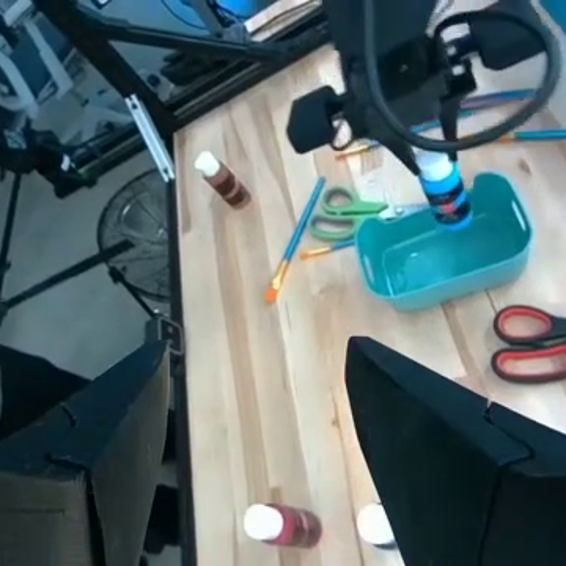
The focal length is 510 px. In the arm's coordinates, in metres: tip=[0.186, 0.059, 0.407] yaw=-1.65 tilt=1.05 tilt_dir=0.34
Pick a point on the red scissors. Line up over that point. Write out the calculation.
Red scissors: at (544, 359)
Spot straight below the gripper: (538, 529)
Error right in the picture ~ 0.044 m
Error up in the picture ~ 0.133 m
Picture right, in the arm's axes = (cos(yaw), sin(yaw)) = (cos(-1.65), sin(-1.65)) = (-0.079, -0.997)
Picture up, in the arm's axes = (-sin(yaw), cos(yaw)) = (0.997, -0.079)
Move = error right * picture right + error up * picture up = 0.044 * (-0.079, -0.997) + 0.133 * (0.997, -0.079) = (0.129, -0.054) m
New position = tip + move = (0.186, 0.059) + (0.129, -0.054) = (0.315, 0.005) m
Length of the move = sqrt(0.129**2 + (-0.054)**2) = 0.140 m
Lined up before the move (within 0.02 m)? 0.140 >= 0.02, so no
